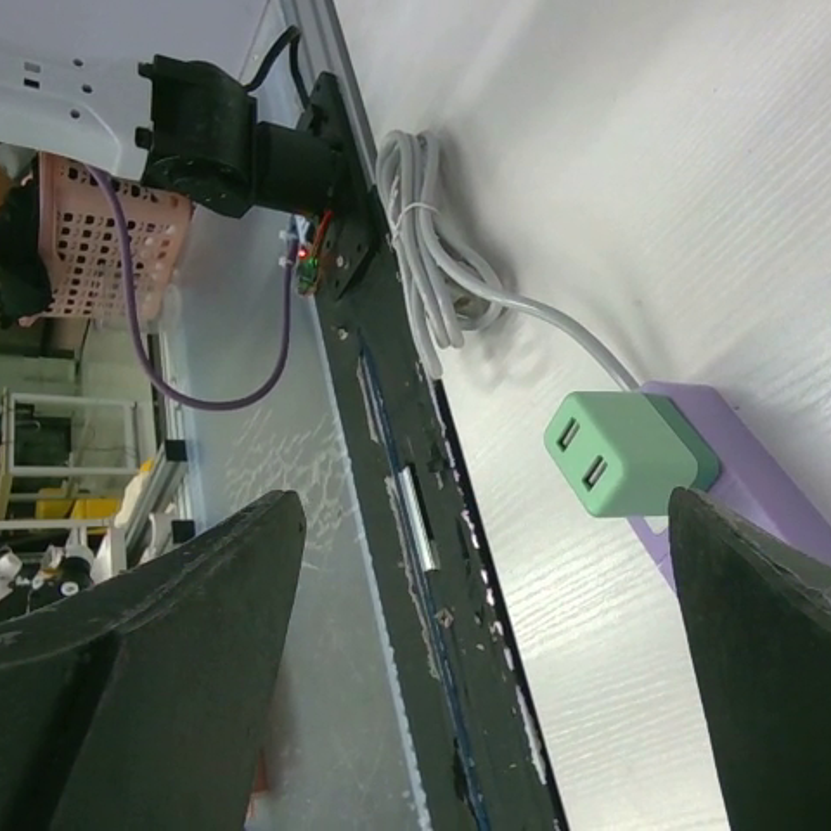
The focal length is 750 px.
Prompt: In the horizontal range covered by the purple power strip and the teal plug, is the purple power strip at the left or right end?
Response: right

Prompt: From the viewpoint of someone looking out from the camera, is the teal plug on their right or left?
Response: right

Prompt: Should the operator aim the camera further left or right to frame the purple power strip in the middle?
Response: right

